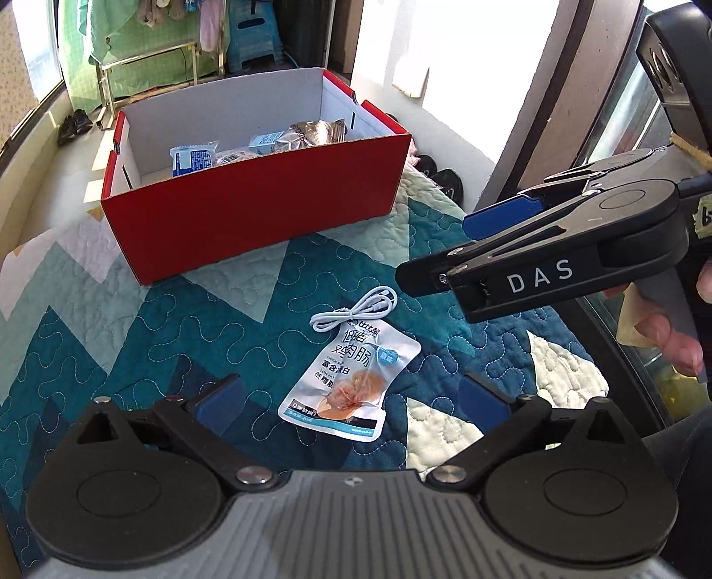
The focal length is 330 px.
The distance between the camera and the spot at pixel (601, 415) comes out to 0.073 meters.
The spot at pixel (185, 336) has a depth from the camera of 0.257 meters.
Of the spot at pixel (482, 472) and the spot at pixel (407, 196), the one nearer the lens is the spot at pixel (482, 472).
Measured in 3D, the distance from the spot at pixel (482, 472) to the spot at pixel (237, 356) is 0.229 meters.
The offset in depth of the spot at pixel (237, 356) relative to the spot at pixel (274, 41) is -1.335 meters.
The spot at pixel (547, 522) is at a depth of 0.040 meters.
